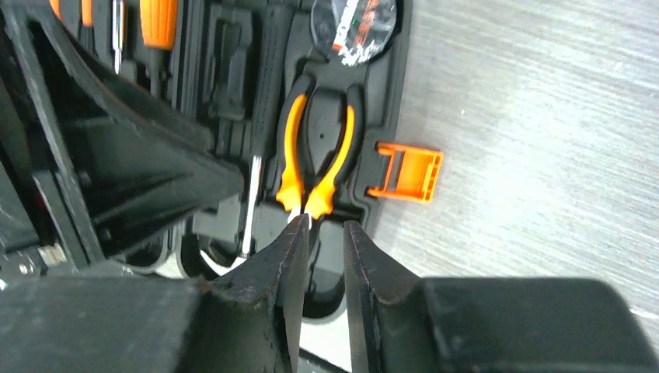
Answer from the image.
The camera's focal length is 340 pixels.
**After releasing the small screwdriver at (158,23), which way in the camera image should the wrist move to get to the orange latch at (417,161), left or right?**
right

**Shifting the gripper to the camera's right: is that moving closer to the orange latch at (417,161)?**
yes

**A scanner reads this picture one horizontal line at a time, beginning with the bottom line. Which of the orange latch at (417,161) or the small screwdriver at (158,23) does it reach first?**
the orange latch

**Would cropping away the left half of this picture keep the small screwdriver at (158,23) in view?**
no

